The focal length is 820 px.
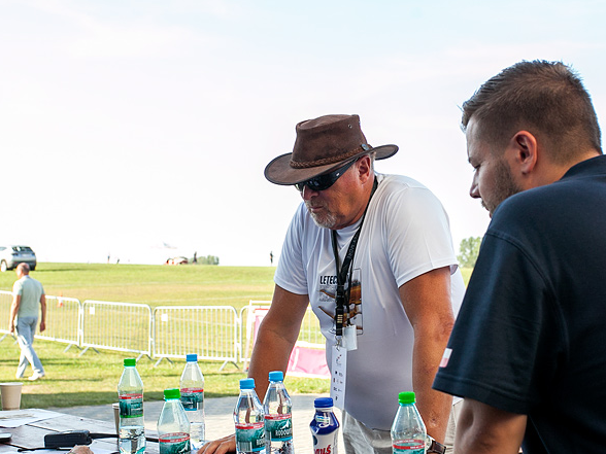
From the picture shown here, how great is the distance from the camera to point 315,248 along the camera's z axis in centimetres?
372

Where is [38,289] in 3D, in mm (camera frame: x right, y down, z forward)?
(-4994, 1203, 15868)

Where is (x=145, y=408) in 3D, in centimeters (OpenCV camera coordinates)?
(-220, 255, 1157)

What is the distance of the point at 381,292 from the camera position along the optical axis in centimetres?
340

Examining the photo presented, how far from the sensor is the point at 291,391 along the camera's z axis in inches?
520

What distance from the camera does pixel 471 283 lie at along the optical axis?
1609mm

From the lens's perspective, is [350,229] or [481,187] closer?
[481,187]

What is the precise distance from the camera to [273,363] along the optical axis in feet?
12.3

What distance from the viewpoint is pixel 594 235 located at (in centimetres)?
150

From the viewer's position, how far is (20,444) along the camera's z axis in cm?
384

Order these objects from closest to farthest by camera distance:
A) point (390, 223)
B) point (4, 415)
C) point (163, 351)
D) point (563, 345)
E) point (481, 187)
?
point (563, 345) → point (481, 187) → point (390, 223) → point (4, 415) → point (163, 351)

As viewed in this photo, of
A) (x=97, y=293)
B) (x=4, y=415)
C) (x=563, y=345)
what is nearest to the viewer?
(x=563, y=345)

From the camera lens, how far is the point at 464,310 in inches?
63.0

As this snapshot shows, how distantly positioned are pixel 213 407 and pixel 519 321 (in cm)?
1077

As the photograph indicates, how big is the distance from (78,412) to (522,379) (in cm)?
1019

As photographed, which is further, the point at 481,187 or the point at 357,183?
the point at 357,183

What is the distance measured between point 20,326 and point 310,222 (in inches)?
504

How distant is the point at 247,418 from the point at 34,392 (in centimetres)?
1114

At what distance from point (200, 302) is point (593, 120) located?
30813 mm

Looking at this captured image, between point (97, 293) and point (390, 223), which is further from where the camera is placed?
point (97, 293)

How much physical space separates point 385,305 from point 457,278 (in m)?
0.45

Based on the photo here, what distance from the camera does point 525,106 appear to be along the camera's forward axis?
177 cm

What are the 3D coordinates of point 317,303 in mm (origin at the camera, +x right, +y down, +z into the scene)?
(68, 346, 3695)
